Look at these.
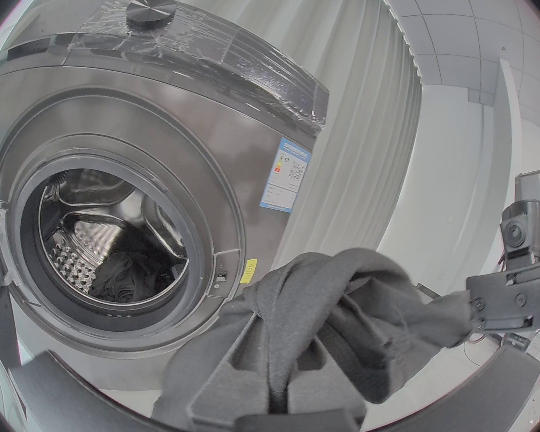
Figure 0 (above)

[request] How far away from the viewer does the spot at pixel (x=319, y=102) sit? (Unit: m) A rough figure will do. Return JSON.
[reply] {"value_m": 0.24}
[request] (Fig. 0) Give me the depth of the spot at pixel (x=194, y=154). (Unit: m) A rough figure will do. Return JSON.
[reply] {"value_m": 0.19}
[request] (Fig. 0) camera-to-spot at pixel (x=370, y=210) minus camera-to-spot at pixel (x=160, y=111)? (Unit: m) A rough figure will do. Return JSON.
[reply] {"value_m": 1.31}
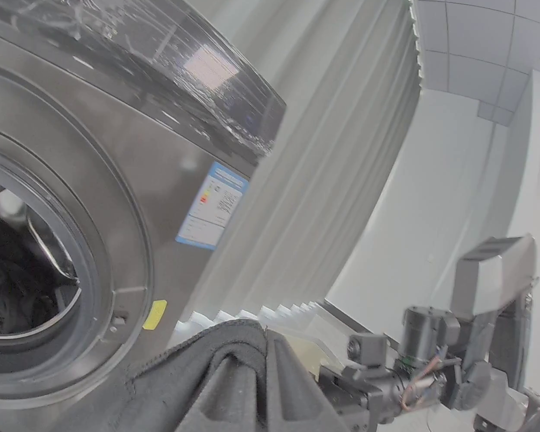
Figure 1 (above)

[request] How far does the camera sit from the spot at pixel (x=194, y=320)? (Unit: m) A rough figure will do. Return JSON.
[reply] {"value_m": 1.02}
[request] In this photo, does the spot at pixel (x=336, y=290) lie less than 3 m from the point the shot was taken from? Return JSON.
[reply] {"value": true}
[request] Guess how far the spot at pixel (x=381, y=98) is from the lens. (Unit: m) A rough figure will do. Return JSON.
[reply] {"value_m": 1.47}
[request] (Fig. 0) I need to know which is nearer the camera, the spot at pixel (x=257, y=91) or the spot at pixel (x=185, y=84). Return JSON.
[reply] {"value": "spot at pixel (x=185, y=84)"}
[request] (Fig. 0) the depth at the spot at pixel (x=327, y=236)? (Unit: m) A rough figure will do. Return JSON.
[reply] {"value_m": 1.18}
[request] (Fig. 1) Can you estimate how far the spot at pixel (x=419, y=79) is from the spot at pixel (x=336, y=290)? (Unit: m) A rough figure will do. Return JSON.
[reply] {"value_m": 2.63}
